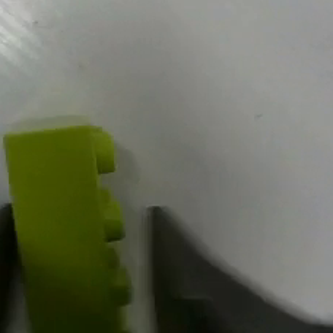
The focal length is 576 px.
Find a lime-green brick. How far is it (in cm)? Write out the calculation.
Pixel: (63, 297)
Edges: (23, 270), (118, 258)
Span in pixels = sqrt((118 - 23)**2 + (270 - 258)**2) = 96 px
Actual span ~ 2.2 cm
Depth = focal length * actual span / span in pixels = 576 * 2.2 / 96 = 13.2 cm
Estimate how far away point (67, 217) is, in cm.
12.4
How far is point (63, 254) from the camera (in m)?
0.12
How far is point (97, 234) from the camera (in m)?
0.12
